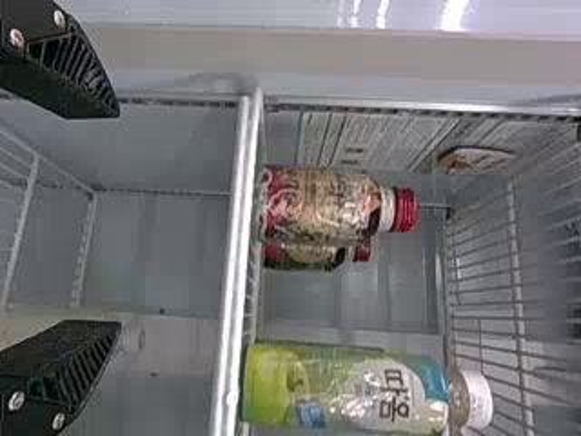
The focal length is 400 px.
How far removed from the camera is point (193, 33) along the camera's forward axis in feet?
0.871

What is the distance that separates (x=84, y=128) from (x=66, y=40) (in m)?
0.306

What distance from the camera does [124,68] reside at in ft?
0.989

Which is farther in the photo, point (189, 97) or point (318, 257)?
point (318, 257)

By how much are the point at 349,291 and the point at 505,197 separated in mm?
260

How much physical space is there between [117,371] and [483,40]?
607 mm

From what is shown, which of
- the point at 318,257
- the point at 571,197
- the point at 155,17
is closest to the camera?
the point at 155,17

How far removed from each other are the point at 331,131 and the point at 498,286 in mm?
271

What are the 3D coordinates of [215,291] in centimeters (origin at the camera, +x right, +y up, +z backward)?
(-11.9, -11.6, -61.3)

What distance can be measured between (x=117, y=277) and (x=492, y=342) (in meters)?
0.542

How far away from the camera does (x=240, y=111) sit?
290mm

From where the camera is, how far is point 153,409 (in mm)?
568

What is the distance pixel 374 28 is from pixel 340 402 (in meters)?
0.254

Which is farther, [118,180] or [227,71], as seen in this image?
[118,180]

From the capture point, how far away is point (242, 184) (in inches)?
10.87

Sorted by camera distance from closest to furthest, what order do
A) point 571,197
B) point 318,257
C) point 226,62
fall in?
point 226,62 → point 571,197 → point 318,257

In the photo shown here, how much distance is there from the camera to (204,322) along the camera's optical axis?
58.8 cm

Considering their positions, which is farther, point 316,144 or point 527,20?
point 316,144

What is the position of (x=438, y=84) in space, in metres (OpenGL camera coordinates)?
(0.113, 0.103, -0.311)

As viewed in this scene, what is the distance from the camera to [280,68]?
29.9cm

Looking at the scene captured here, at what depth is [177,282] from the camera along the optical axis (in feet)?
2.014

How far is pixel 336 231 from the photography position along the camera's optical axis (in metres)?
0.309

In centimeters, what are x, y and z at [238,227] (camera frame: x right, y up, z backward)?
(-3.6, -0.7, -26.8)
